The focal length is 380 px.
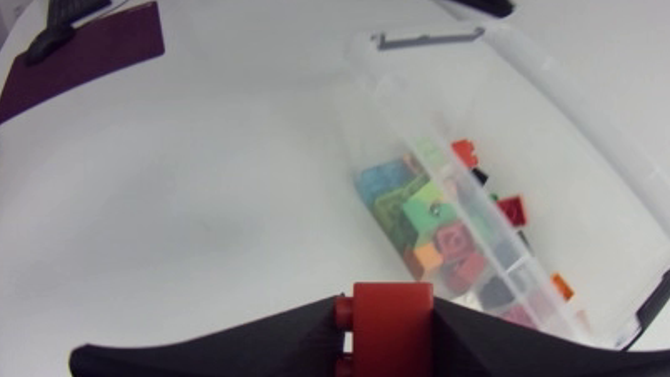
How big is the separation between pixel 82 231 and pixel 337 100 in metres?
0.36

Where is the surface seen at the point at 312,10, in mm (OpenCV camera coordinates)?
(-50, -333, 659)

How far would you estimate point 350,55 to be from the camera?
0.889ft

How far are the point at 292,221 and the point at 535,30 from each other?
0.52m

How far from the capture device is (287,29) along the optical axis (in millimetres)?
611

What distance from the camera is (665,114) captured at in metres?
0.37

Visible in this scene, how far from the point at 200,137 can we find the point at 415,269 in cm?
29.3

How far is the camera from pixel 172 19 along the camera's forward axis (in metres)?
0.63

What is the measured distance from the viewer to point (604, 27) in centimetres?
42.6

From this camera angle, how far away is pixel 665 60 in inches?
13.73

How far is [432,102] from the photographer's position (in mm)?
371

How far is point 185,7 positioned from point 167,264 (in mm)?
553

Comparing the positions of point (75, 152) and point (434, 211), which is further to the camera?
point (75, 152)

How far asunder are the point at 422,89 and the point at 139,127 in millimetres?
355

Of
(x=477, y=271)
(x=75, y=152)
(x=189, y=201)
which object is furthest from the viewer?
(x=75, y=152)

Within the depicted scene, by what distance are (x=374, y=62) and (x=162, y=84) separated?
38.0 cm

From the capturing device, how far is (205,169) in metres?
0.41

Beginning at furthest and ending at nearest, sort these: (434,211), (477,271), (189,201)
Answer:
1. (189,201)
2. (434,211)
3. (477,271)

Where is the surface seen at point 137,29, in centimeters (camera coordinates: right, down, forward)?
(-38.0, -29.7, 60.1)

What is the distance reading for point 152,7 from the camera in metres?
0.66

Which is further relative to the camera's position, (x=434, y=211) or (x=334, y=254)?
(x=334, y=254)

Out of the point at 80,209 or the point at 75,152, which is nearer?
the point at 80,209

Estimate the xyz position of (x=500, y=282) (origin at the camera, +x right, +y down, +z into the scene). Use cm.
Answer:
(9.8, 5.6, 20.6)
